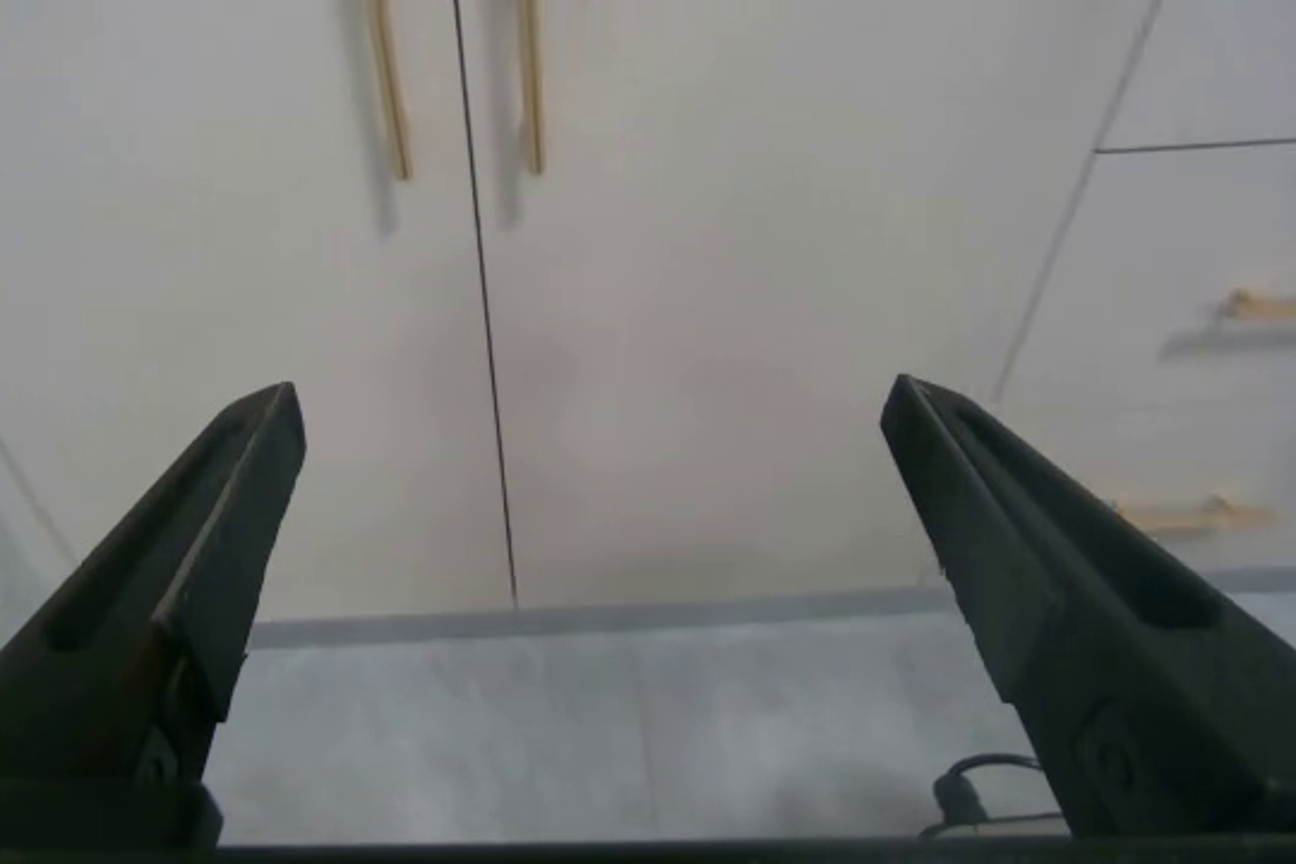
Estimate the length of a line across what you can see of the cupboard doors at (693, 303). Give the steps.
Actual span ≈ 40.2 cm
Opposite edges: (493, 303), (1023, 303)
Span in the image = 1023 - 493 = 530 px
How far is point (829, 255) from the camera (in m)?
0.55
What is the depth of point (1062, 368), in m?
0.64
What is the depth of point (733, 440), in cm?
65.9
